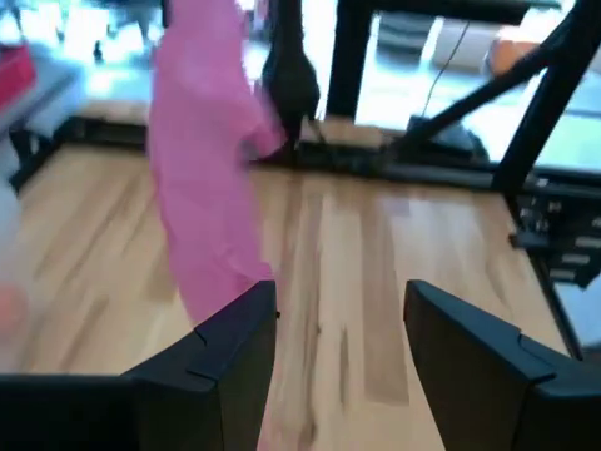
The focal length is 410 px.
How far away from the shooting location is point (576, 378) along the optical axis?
0.057 metres

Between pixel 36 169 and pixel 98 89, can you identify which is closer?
pixel 36 169

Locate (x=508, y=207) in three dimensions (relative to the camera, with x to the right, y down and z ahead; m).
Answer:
(0.323, -0.028, 0.632)

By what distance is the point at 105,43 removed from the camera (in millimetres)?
2854

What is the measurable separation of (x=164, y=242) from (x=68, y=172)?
0.232 m

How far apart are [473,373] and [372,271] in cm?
45.5

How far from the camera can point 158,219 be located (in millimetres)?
562

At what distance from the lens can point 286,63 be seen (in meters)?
0.552

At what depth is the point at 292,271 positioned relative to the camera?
511mm

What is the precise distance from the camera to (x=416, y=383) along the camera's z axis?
41.4 cm

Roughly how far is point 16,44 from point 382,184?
8.964 feet

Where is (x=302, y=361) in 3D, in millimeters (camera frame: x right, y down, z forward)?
(2, 143, 424)

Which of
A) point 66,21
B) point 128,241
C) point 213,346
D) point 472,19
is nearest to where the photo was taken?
point 213,346

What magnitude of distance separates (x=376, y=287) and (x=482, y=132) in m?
0.420

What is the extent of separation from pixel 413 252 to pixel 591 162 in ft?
6.892

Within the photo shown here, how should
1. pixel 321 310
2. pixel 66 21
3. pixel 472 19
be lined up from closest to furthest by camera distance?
pixel 321 310 < pixel 472 19 < pixel 66 21

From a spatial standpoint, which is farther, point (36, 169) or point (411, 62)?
point (411, 62)

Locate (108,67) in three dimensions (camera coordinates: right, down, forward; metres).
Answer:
(-1.264, -1.041, 2.630)

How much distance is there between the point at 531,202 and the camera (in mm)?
644

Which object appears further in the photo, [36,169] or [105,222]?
[36,169]

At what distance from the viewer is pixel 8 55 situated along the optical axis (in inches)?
89.30

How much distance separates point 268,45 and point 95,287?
383mm

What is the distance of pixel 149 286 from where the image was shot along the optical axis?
1.571 ft
